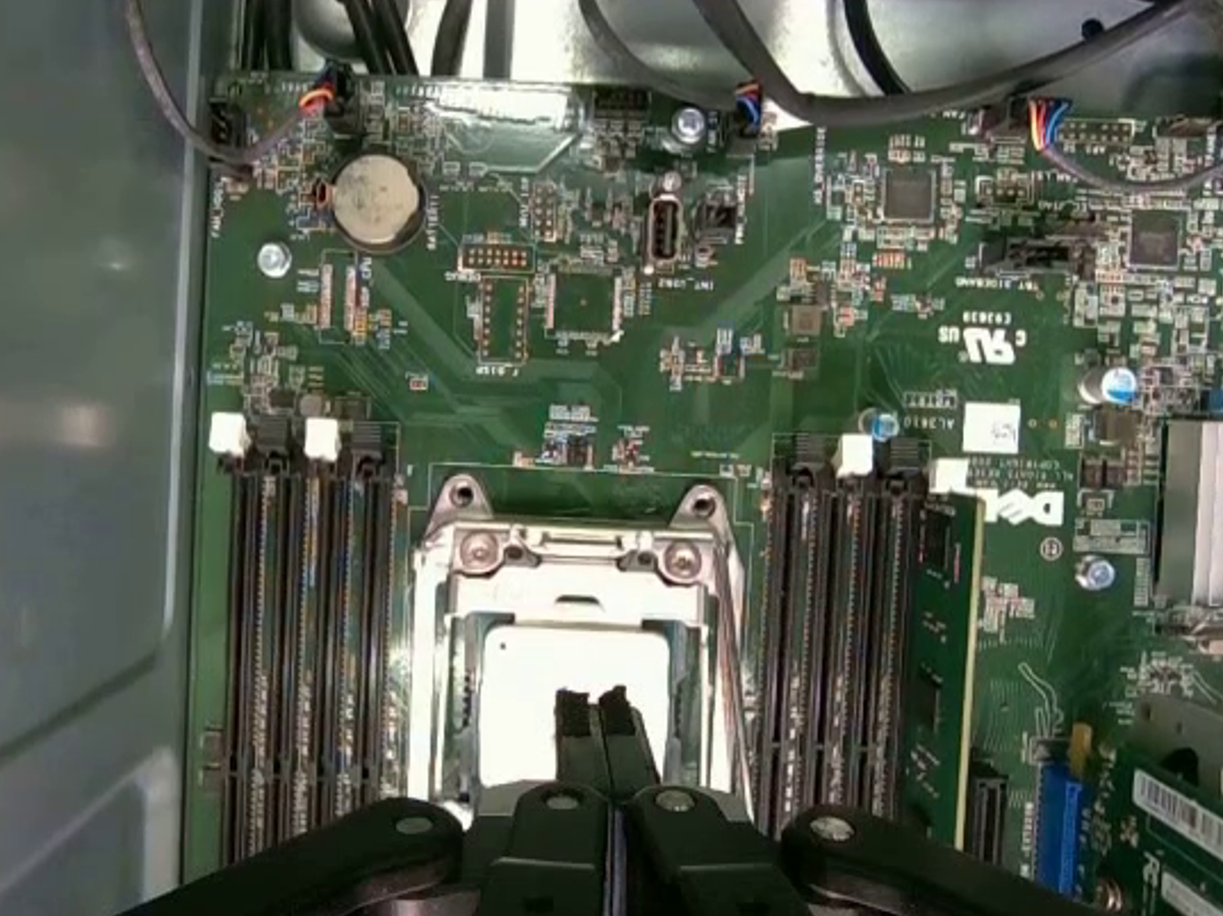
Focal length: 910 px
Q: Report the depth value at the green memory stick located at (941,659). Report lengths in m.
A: Approximately 0.191 m.
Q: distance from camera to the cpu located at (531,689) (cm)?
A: It's about 20.5 cm away.
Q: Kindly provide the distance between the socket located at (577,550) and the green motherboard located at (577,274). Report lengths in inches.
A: Roughly 2.5 in in a straight line.
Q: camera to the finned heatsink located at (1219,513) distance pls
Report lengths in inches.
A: Roughly 8.0 in from the viewpoint.
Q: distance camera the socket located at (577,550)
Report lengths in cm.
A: I'd say 20.8 cm.
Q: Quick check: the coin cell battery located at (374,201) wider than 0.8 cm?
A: Yes
